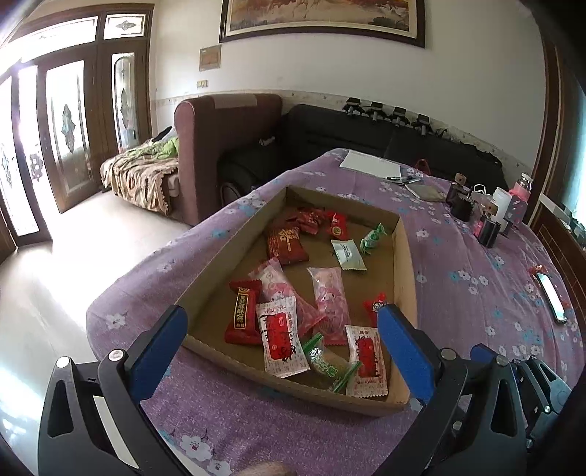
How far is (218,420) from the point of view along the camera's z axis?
12.5 centimetres

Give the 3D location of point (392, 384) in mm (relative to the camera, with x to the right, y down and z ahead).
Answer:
(97, 127, 152)

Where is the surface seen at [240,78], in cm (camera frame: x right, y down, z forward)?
(-41.9, -160.7, 179.2)

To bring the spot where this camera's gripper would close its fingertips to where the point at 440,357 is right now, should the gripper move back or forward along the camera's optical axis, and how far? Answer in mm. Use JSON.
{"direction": "back", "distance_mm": 71}

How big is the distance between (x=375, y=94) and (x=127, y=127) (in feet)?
9.73

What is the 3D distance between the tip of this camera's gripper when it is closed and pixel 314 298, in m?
0.12

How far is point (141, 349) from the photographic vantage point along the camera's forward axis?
0.209 feet

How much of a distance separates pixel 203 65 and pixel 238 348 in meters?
2.76

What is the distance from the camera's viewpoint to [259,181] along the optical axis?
1378 mm

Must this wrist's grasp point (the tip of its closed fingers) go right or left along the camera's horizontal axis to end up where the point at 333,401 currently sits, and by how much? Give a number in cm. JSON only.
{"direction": "right", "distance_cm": 3.6}

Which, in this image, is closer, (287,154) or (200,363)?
(200,363)

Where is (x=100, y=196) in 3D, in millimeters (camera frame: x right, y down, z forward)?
(-2131, -519, 1970)

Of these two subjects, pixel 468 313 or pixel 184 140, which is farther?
pixel 184 140

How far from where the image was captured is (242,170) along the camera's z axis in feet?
4.41

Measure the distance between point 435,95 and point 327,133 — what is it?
95.8 centimetres

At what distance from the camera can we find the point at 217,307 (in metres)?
0.22

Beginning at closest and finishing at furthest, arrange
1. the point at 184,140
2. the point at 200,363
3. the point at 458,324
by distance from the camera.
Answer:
1. the point at 200,363
2. the point at 458,324
3. the point at 184,140

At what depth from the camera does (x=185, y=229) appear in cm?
156.2

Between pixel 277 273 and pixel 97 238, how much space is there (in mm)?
1926

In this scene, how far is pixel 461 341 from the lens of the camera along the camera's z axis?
18.8 cm

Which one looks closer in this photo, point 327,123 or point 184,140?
point 184,140

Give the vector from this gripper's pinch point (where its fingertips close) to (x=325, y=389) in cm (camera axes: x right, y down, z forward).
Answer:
(3.7, 9.0, 2.7)

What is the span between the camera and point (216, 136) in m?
1.26

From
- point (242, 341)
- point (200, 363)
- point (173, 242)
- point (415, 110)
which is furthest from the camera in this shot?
point (415, 110)

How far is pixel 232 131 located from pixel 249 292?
4.630ft

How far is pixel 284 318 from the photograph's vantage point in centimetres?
19.3

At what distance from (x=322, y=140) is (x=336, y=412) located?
168.0 centimetres
